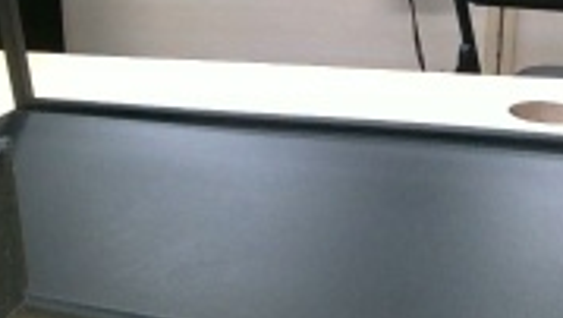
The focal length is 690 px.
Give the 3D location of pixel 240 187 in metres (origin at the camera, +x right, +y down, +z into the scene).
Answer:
(-0.020, 0.013, 0.337)

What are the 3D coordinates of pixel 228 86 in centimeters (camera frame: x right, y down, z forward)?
(-4.1, -5.6, 52.7)

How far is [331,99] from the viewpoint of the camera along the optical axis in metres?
0.486

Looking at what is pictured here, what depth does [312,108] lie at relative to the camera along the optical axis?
0.466 metres

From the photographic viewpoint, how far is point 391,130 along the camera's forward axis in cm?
39.3

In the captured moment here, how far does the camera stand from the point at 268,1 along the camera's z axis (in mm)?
1674

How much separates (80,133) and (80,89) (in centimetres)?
12.2

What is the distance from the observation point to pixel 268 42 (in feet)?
5.628

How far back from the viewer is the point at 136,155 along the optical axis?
0.382 metres

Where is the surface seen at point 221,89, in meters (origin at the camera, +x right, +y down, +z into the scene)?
(-0.045, -0.053, 0.515)

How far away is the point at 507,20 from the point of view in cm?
155.3

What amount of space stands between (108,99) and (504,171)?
0.959 feet

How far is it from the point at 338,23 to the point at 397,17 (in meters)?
0.146

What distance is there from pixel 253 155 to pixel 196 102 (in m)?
0.129

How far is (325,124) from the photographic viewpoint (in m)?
0.401

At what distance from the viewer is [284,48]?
171.0cm
